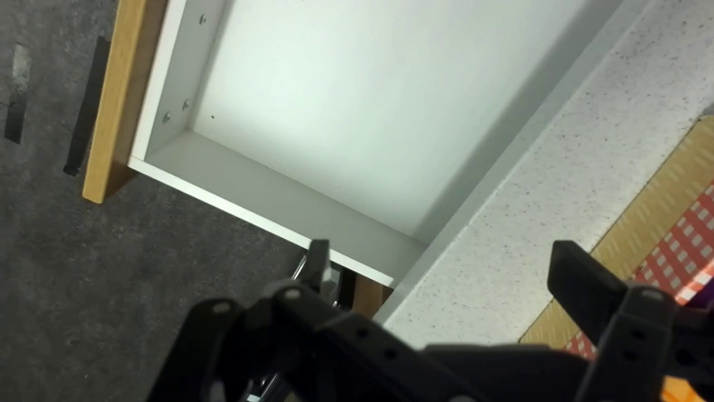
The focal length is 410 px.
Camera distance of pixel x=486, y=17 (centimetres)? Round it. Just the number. 38
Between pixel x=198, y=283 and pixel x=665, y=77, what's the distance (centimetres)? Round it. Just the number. 157
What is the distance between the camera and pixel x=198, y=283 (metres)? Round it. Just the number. 1.54
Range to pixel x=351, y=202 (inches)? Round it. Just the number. 19
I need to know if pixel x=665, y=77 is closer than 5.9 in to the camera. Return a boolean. False
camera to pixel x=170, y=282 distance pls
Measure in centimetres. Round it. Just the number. 155
